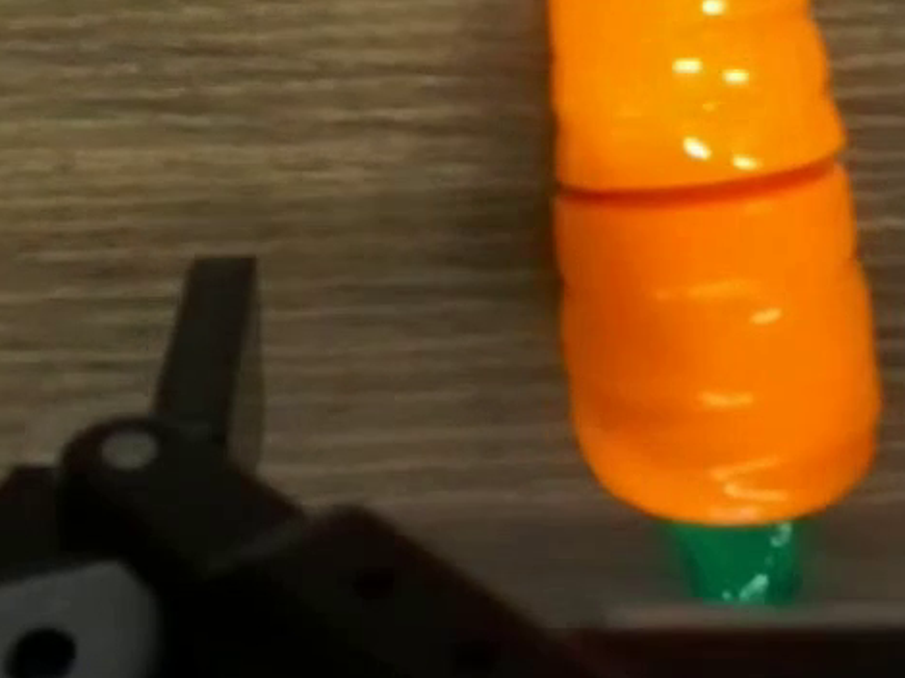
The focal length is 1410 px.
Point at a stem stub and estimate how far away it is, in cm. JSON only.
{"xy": [742, 561], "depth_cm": 15.7}
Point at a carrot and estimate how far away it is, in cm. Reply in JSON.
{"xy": [696, 37], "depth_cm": 14.7}
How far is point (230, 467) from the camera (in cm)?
11.5
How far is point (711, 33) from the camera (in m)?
0.15
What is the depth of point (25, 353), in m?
0.19
